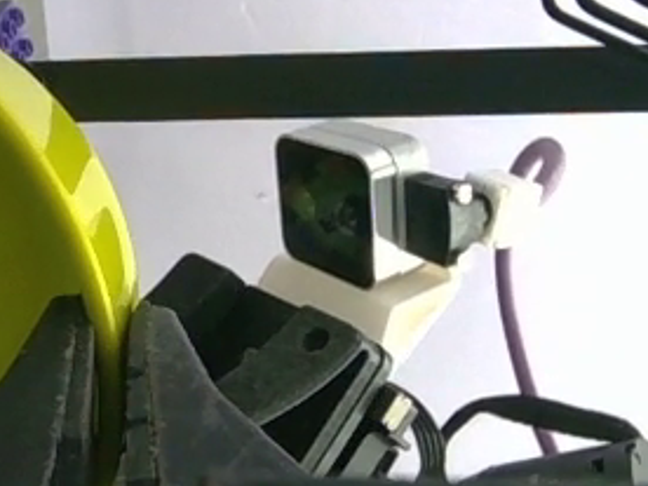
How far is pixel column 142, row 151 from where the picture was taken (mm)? Approximately 685 millimeters.
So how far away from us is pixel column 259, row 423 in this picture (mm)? Approximately 250 millimeters.
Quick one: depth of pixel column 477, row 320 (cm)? Approximately 75 centimeters.
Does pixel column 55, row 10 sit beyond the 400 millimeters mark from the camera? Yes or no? Yes.
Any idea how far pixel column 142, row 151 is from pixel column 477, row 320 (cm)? Approximately 26 centimeters.
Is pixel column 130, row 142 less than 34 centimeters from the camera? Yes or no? No.
